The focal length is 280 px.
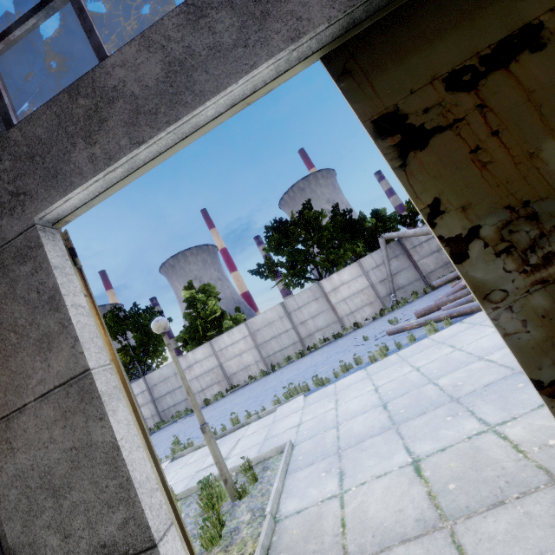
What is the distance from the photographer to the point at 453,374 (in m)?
5.13

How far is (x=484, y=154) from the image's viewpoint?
1.95 meters

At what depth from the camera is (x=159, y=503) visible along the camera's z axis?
2098mm

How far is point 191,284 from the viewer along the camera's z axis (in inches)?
901

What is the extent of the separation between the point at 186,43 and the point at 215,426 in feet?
39.2

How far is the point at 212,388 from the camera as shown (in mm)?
19328

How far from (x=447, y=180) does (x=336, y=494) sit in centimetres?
387

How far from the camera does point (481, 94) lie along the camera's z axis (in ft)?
6.53

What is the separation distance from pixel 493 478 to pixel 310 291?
1615 cm

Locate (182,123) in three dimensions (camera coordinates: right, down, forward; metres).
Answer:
(-0.76, -1.24, 2.23)

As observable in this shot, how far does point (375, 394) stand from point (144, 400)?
1946 cm

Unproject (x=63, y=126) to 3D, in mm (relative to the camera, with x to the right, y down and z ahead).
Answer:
(-1846, -1307, 2396)

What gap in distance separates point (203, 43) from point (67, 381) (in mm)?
2878

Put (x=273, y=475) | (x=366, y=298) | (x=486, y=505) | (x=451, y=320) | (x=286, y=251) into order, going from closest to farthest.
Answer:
(x=486, y=505) → (x=273, y=475) → (x=451, y=320) → (x=366, y=298) → (x=286, y=251)

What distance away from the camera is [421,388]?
17.1ft

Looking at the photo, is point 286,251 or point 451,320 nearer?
point 451,320

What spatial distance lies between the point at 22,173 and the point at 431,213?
340 centimetres

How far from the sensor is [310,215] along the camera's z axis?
2105cm

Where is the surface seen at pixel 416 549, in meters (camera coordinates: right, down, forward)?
(1.20, 2.35, 2.40)

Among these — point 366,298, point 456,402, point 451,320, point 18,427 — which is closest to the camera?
point 18,427

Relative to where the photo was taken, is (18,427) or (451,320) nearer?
(18,427)

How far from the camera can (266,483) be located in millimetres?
4762

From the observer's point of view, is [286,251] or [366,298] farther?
[286,251]
